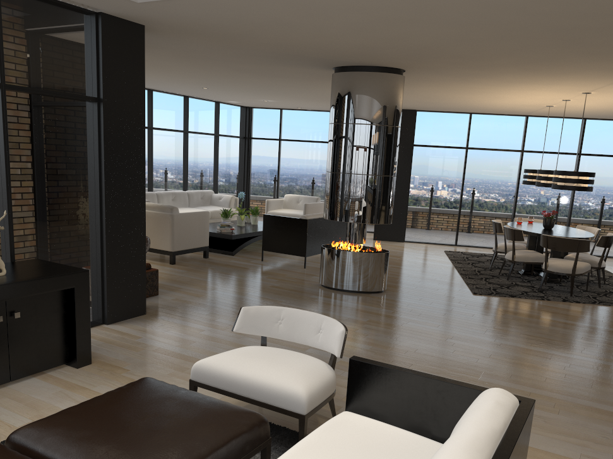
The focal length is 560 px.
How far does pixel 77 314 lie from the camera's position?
407 centimetres

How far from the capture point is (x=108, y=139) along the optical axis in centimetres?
502

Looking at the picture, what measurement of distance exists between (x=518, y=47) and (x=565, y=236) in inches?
142

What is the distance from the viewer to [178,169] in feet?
38.1

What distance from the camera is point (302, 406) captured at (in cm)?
287

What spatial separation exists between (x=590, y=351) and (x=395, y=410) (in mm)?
3610

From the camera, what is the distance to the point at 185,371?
13.7 ft

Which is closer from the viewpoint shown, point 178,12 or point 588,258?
point 178,12

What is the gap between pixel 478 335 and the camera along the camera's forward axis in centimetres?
550

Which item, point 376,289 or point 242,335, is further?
point 376,289

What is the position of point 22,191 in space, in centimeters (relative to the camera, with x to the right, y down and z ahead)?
(-225, -30, 447)

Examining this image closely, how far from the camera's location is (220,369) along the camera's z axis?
3.16 metres

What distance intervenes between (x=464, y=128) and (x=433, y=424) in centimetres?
1004

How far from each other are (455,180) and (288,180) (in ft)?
13.0

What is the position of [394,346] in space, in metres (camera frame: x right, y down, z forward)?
(0.80, 1.07, 5.03)

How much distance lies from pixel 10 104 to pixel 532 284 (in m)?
6.98

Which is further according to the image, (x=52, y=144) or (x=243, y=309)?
(x=52, y=144)

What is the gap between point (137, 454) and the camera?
2105 millimetres

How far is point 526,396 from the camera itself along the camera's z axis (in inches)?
159

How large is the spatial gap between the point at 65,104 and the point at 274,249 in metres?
4.44

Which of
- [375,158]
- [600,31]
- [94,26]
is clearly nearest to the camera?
[600,31]

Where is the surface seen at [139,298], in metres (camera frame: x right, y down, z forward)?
(-1.66, 0.69, 5.51)

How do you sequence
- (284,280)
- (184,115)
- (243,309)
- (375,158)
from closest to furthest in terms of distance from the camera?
(243,309), (375,158), (284,280), (184,115)
